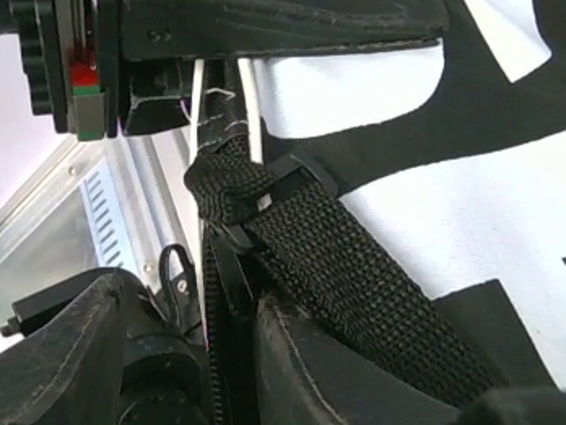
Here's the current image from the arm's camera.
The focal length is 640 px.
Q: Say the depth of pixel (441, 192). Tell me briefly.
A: The range from the camera to pixel (441, 192) is 146 mm.
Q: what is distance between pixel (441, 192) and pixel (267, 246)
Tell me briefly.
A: The 3D distance between pixel (441, 192) and pixel (267, 246) comes to 42 mm.
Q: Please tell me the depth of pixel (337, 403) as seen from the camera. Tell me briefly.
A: Pixel (337, 403) is at a depth of 80 mm.
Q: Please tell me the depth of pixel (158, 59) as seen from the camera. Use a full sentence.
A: The estimated depth of pixel (158, 59) from the camera is 153 mm.
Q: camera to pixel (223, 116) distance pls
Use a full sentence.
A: The distance from the camera to pixel (223, 116) comes out to 149 mm.
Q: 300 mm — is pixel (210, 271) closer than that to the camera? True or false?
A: True.
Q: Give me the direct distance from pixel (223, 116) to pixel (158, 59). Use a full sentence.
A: A string stretched from pixel (223, 116) to pixel (158, 59) would measure 22 mm.
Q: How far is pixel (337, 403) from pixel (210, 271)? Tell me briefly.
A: Pixel (337, 403) and pixel (210, 271) sit about 64 mm from each other.
